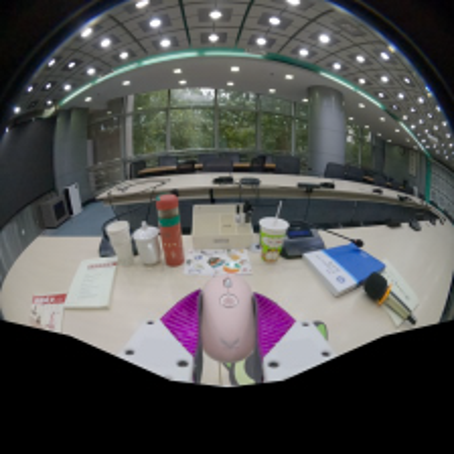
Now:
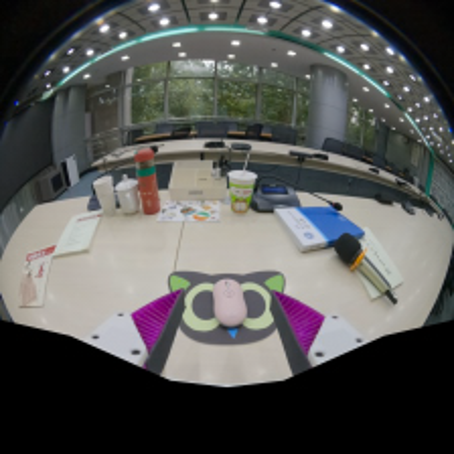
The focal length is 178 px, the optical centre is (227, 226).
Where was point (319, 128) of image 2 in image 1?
[319, 154]
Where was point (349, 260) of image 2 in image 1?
[377, 297]
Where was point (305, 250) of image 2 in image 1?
[338, 294]
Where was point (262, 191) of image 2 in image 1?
[288, 236]
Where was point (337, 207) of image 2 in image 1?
[358, 244]
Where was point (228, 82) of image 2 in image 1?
[226, 110]
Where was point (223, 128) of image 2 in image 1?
[228, 161]
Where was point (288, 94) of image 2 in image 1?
[286, 120]
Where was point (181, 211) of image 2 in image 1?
[208, 263]
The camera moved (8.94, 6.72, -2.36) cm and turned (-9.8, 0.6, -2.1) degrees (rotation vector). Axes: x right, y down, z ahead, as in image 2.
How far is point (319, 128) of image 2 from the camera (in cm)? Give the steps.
Same point in image 1: (319, 154)
Lens distortion: too large to triangulate
Estimated depth ≈ 313.3 cm
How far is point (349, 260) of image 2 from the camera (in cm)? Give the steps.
Same point in image 1: (377, 297)
Lens distortion: too large to triangulate
Estimated depth ≈ 37.6 cm
